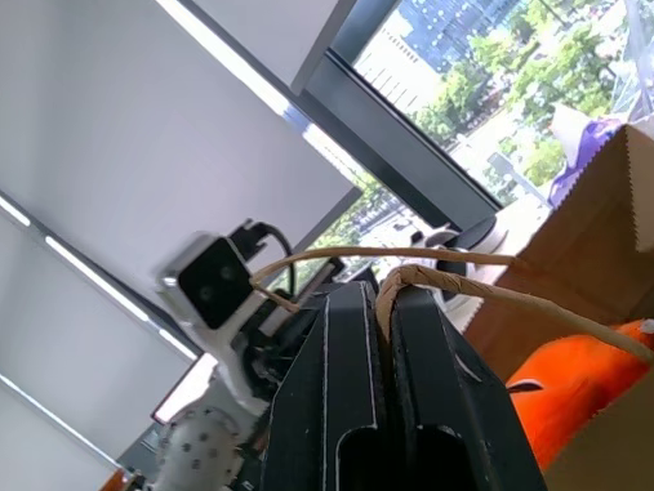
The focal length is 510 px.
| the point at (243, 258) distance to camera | 28.4 cm |
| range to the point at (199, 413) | 32.2 cm |
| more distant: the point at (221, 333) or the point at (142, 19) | the point at (142, 19) |
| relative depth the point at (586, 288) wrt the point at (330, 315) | 22.9 cm |
